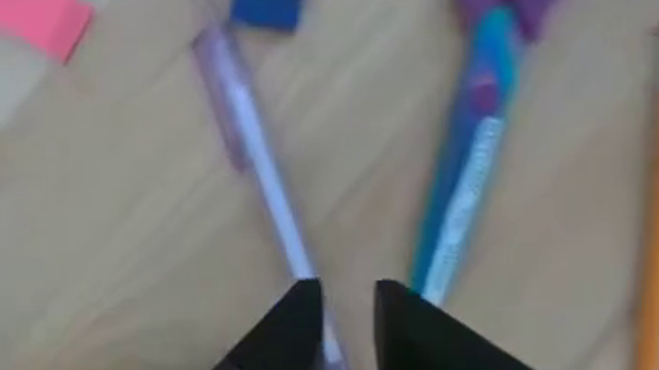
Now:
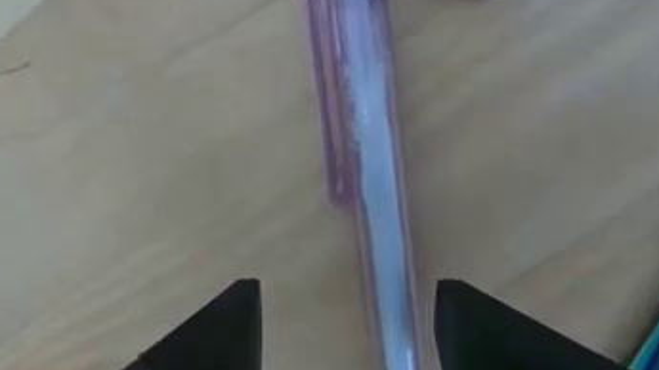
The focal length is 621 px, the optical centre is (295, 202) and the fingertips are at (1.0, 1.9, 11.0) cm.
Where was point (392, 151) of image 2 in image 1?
[262, 134]
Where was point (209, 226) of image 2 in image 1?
[159, 203]
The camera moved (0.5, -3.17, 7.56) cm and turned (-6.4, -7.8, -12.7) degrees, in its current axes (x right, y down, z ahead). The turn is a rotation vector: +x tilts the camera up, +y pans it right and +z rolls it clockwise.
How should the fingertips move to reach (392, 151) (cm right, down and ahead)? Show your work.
Match in image 1: (262, 134)
Lens distortion: small
Without the rotation = (262, 134) rotated by (6.4, 7.8, 12.7) degrees = (370, 66)
Shift in y = 66 − 151 = -85 px
Pixels from centre = 66 − 202 = -136 px
Depth = (focal length × move down − pixels from centre × move ahead) / shift = (621 × (-3.17) − (-136) × 7.56) / (-85) = (-1968.57 − (-1028.16)) / (-85) = -940.41 / (-85) = 11.1 cm
Right of the camera = (x − centre x) × depth / focal length = (392 − 295) × 11.1 / 621 = 1.7 cm
Down from the camera = (y − centre y) × depth / focal length = (151 − 202) × 11.1 / 621 = -0.9 cm
From the fingertips = (right, down, depth) − fingertips = (1.7, -0.9, 11.1) − (1.0, 1.9, 11.0) = (0.7, -2.8, 0.1) cm
Is that point where the fingertips would close? no
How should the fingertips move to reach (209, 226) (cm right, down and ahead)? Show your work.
Match in image 1: (159, 203)
Lens distortion: small
Without the rotation = (159, 203) rotated by (6.4, 7.8, 12.7) degrees = (255, 114)
Shift in y = 114 − 226 = -112 px
Pixels from centre = 114 − 202 = -88 px
Depth = (focal length × move down − pixels from centre × move ahead) / shift = (621 × (-3.17) − (-88) × 7.56) / (-112) = (-1968.57 − (-665.28)) / (-112) = -1303.29 / (-112) = 11.6 cm
Right of the camera = (x − centre x) × depth / focal length = (209 − 295) × 11.6 / 621 = -1.6 cm
Down from the camera = (y − centre y) × depth / focal length = (226 − 202) × 11.6 / 621 = 0.4 cm
From the fingertips = (right, down, depth) − fingertips = (-1.6, 0.4, 11.6) − (1.0, 1.9, 11.0) = (-2.6, -1.5, 0.6) cm
Is that point where the fingertips would close? maybe
